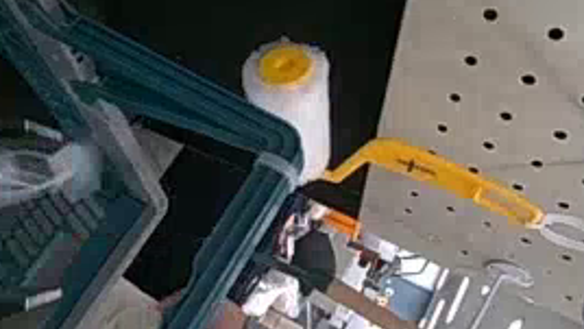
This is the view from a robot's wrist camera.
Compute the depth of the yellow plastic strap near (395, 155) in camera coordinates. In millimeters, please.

255 mm

